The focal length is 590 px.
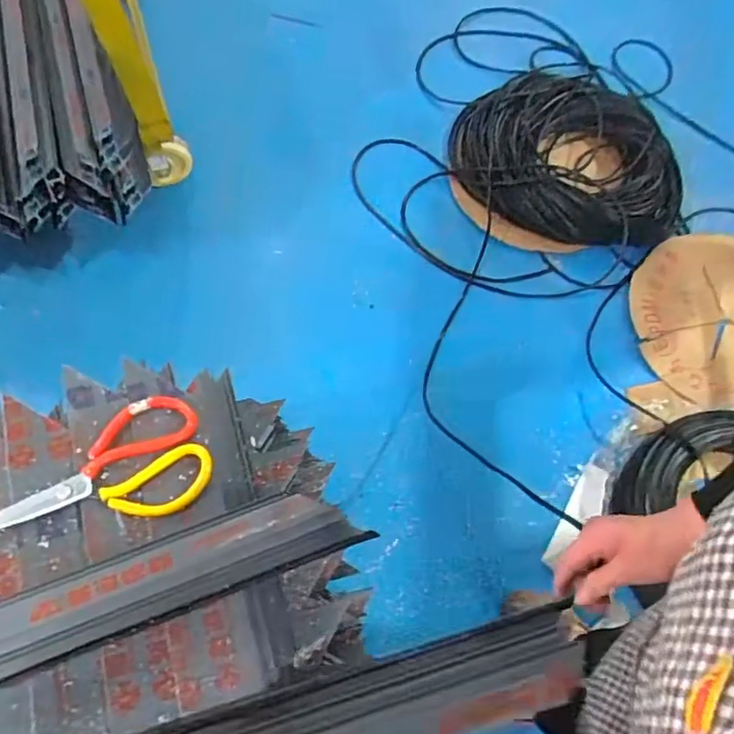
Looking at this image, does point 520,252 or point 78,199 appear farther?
point 520,252

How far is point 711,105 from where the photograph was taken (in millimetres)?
1627

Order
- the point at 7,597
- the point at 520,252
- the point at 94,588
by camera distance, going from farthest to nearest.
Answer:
the point at 520,252 > the point at 7,597 > the point at 94,588

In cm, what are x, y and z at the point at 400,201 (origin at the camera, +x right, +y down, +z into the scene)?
(8.4, -41.4, 147.4)

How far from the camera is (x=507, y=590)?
3.783 feet

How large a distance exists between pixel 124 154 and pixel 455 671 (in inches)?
40.17

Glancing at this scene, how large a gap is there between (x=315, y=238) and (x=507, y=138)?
1.880 feet

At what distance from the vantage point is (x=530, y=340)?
1.395 metres

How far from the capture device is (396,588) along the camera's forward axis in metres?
1.153

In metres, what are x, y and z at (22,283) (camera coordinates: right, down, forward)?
(-0.821, -0.199, 1.406)

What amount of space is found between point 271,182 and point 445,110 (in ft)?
1.631

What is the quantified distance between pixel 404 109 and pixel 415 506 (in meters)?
1.022

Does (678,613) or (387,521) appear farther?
(387,521)

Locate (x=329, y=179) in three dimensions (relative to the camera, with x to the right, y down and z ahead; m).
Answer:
(-0.095, -0.471, 1.482)

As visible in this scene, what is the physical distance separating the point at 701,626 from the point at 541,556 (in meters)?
0.914

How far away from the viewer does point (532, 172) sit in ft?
4.744

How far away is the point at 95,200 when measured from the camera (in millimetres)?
1086

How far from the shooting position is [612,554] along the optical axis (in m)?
0.498

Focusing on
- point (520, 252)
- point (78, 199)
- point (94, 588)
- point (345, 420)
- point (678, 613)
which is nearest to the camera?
point (678, 613)

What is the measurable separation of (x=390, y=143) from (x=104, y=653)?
4.429 ft

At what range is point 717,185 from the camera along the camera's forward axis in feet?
5.046

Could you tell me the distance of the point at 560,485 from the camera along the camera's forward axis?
1237mm

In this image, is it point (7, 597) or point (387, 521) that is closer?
point (7, 597)
